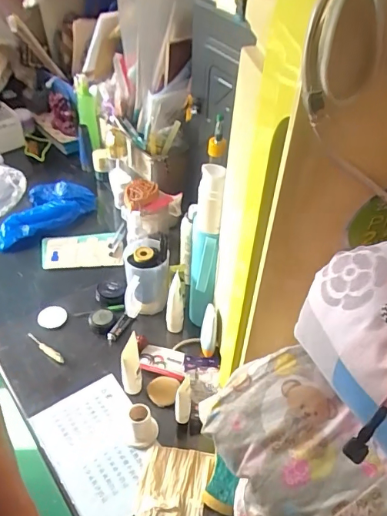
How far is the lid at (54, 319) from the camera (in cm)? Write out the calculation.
Opposite edges: (37, 318), (68, 318)
Actual size ≈ 5.5 cm
Size in pixels = 68 − 37 = 31 px
Focal length ≈ 450 px
Depth = focal length × actual size ÷ size in pixels = 450 × 5.5 ÷ 31 = 79.8 cm
